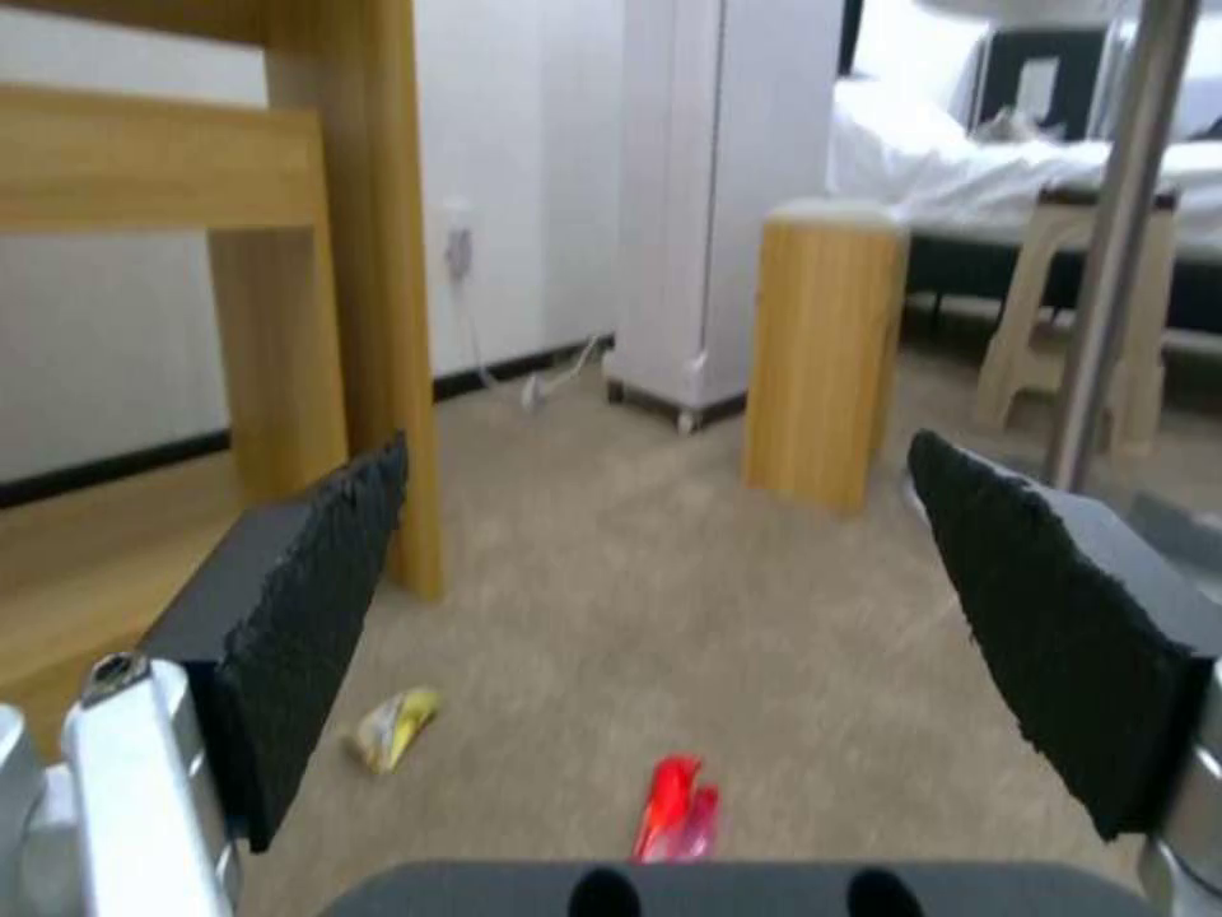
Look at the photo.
What would you say the width of the yellow wrapper is (cm)?
5.1 centimetres or so.
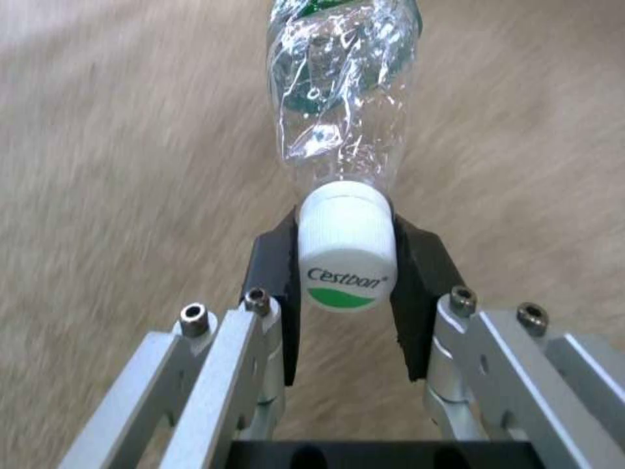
What would you say the width of the white cap is (cm)?
3.2 centimetres or so.
